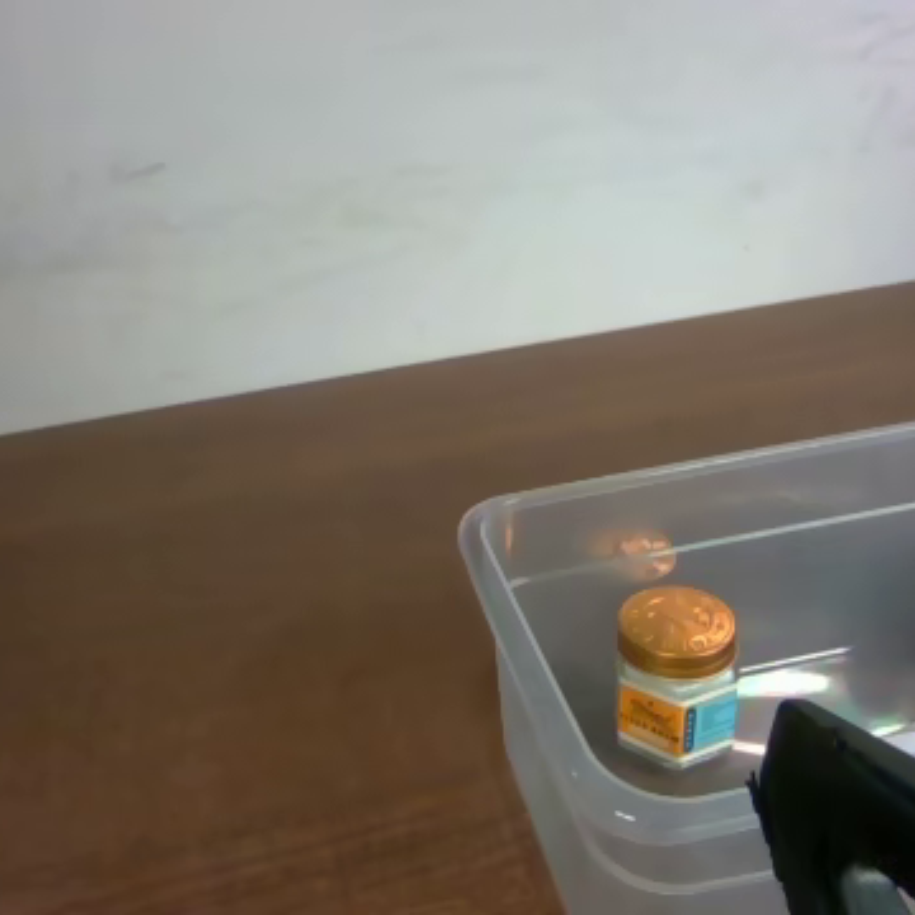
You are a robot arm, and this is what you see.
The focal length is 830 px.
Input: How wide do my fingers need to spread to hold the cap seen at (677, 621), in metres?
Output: 0.037 metres
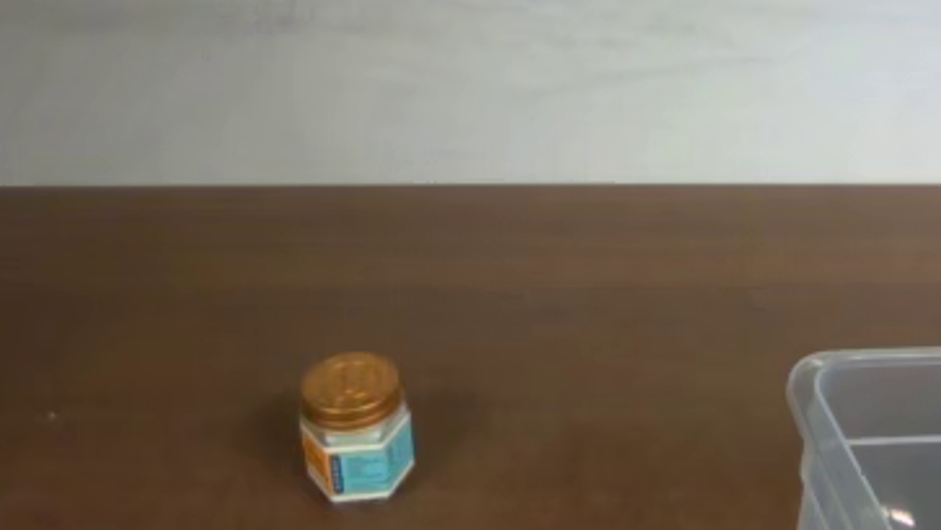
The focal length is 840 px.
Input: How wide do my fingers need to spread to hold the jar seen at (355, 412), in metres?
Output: 0.042 metres
